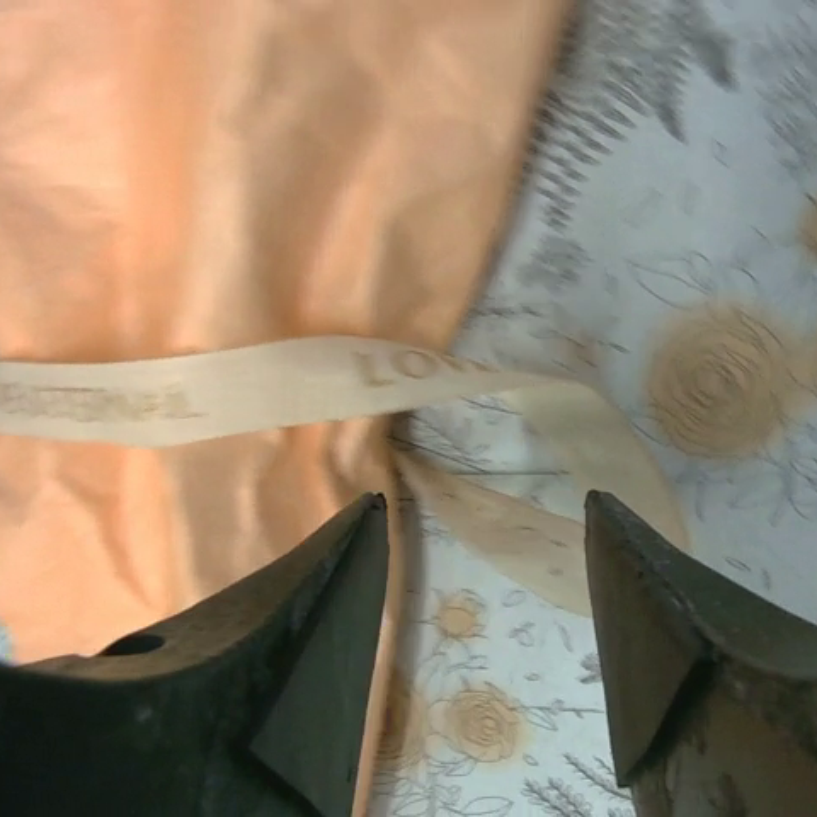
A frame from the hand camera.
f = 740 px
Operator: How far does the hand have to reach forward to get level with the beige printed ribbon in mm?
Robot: Around 47 mm.
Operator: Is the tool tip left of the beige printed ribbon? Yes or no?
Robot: No.
